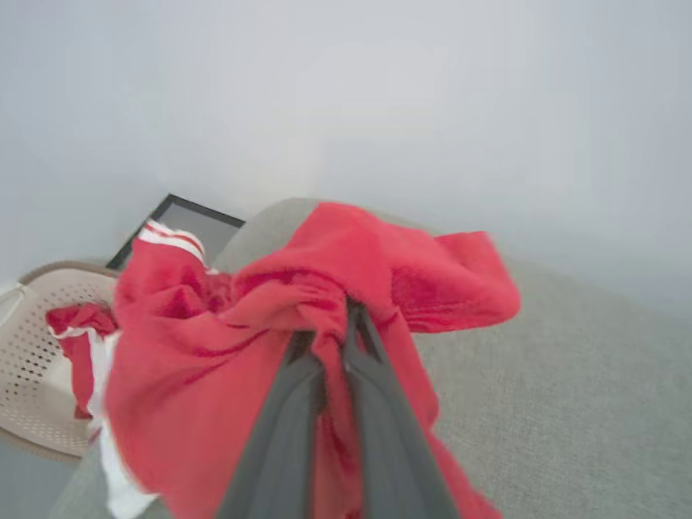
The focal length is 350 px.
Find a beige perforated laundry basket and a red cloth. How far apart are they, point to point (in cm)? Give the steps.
Beige perforated laundry basket: at (13, 368), depth ≈ 53.2 cm
Red cloth: at (73, 319), depth ≈ 57.4 cm
Gap in the image plane ≈ 10.1 cm
Depth gap = 57.4 - 53.2 = 4.2 cm
Distance = sqrt(gap in the image plane^2 + depth gap^2) = sqrt(10.1^2 + 4.2^2) = 10.9 cm
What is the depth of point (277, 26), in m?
0.383
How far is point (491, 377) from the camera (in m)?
0.286
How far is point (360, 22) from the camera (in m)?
0.351
